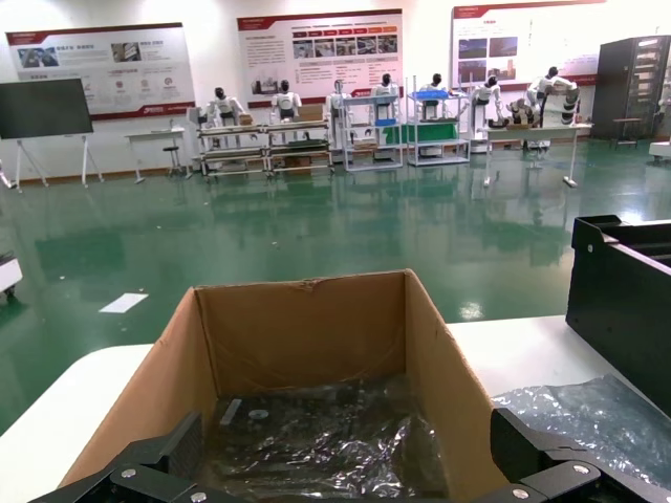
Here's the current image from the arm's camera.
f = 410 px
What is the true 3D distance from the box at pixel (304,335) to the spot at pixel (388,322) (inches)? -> 3.7 inches
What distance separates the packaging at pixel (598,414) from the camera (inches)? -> 17.1 inches
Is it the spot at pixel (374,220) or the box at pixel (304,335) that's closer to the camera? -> The box at pixel (304,335)
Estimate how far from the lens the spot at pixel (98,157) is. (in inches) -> 264.6 inches
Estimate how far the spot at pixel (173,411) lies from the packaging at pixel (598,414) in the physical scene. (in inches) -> 16.9 inches
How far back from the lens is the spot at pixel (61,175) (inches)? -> 263.3 inches
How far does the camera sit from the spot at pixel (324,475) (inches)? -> 13.7 inches
